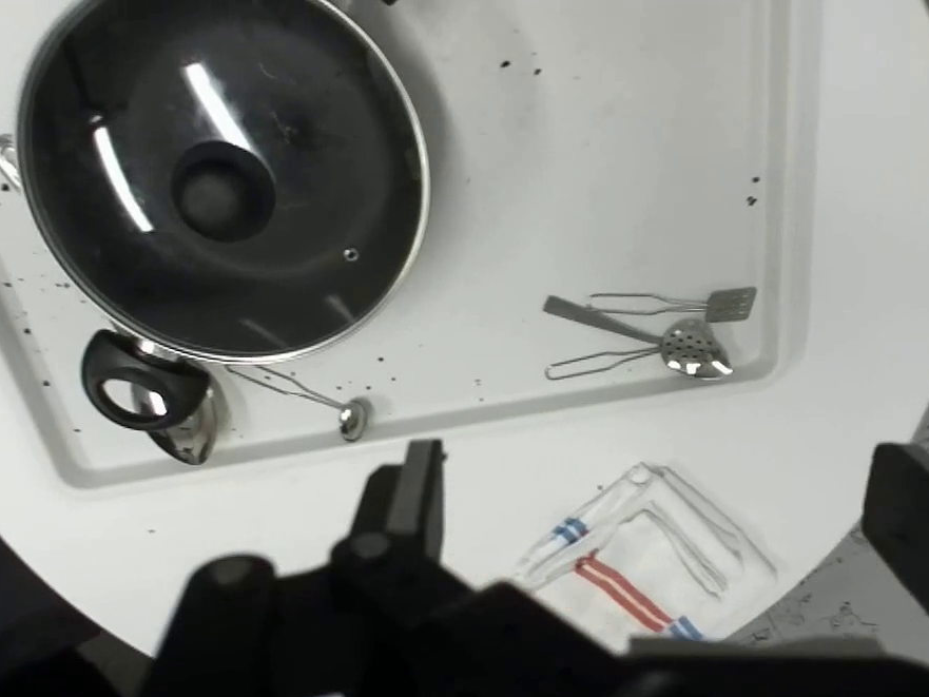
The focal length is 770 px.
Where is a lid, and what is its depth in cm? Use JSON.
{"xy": [326, 137], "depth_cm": 55.8}
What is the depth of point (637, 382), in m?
0.65
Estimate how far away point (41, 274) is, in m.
0.59
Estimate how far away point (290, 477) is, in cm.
66.7
